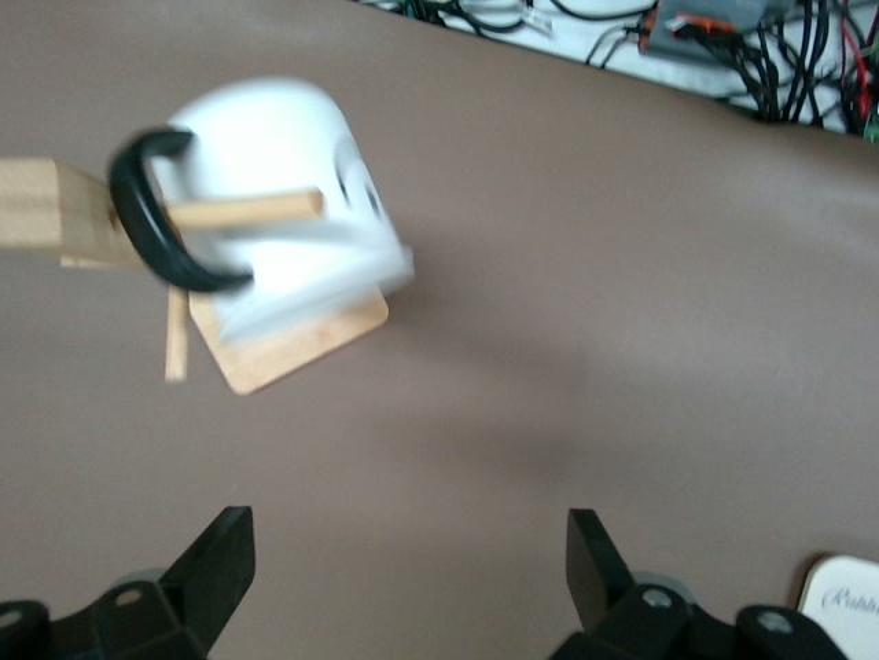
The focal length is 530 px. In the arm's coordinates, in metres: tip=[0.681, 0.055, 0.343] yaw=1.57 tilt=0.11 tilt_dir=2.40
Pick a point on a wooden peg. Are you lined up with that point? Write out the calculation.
Wooden peg: at (247, 209)
Spot straight below the gripper: (407, 399)
Offset right in the picture ≈ -0.051 m
Offset up in the picture ≈ 0.105 m
Picture right, in the arm's axes = (cos(yaw), sin(yaw)) = (cos(1.57), sin(1.57)) = (0.001, 1.000)
Picture up, in the arm's axes = (-sin(yaw), cos(yaw)) = (-1.000, 0.001)
Move = offset right * picture right + offset up * picture up = -0.051 * (0.001, 1.000) + 0.105 * (-1.000, 0.001) = (-0.105, -0.051) m
Target = tip + move = (0.681, 0.055) + (-0.105, -0.051) = (0.576, 0.004) m
Distance to move = sqrt((-0.105)^2 + (-0.051)^2) = 0.117 m
Lined up (within 0.02 m)? 0.117 >= 0.02, so no
